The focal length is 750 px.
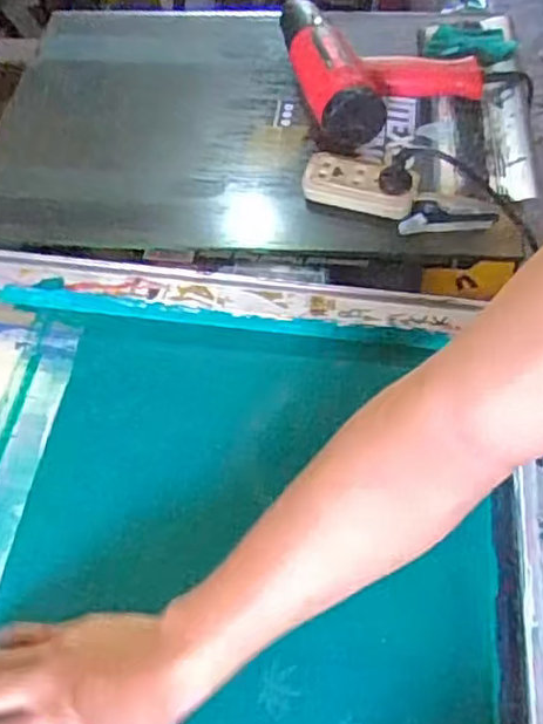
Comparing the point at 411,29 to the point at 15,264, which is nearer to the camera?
the point at 15,264

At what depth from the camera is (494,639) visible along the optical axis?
1.791 feet

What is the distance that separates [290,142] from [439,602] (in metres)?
0.51

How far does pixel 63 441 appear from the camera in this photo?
2.061ft

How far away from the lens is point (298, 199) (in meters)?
0.78

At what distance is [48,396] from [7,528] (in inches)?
4.34

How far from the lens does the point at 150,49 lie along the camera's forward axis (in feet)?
2.97

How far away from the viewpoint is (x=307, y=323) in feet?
2.13

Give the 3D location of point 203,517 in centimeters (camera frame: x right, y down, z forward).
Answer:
(-5.4, 12.4, 62.5)

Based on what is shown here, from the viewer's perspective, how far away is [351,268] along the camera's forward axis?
2.422ft

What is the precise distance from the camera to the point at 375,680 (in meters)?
0.54

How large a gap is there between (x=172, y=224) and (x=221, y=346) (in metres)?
0.19

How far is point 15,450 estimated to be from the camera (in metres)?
0.62

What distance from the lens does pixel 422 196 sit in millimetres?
743

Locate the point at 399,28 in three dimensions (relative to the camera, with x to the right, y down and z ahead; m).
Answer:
(0.158, -0.413, 0.881)

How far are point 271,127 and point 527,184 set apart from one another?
298 mm

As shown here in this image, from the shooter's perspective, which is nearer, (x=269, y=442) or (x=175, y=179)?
(x=269, y=442)

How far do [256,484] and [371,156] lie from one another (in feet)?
1.29

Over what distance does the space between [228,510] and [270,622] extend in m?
0.17

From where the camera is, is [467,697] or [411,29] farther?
[411,29]

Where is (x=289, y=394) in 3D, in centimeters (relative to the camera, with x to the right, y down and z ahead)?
(1.5, 2.7, 64.6)

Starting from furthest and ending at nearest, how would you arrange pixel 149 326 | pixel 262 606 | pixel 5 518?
pixel 149 326
pixel 5 518
pixel 262 606

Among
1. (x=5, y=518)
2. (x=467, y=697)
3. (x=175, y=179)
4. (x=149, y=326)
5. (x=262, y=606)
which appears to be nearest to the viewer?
(x=262, y=606)
